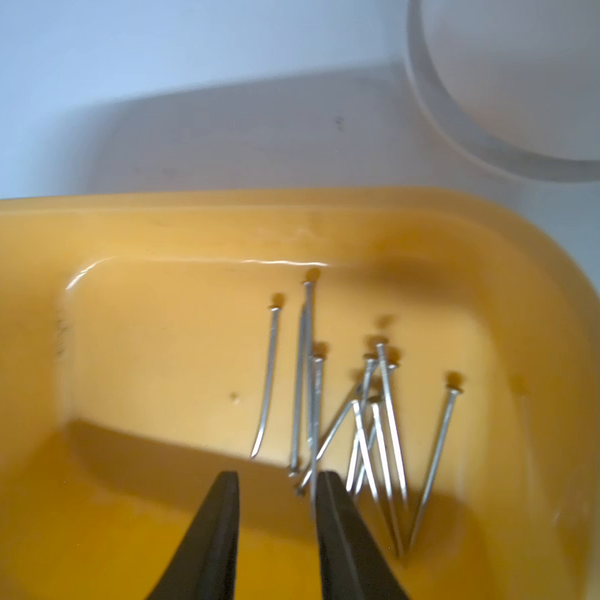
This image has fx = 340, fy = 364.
Q1. Need depth of the storage box seen at column 2, row 363 from the camera. In cm, please. Leave out the unit.
A1. 17

Q2. Checking alignment with the storage box seen at column 2, row 363: does the arm go left or right?
A2. left

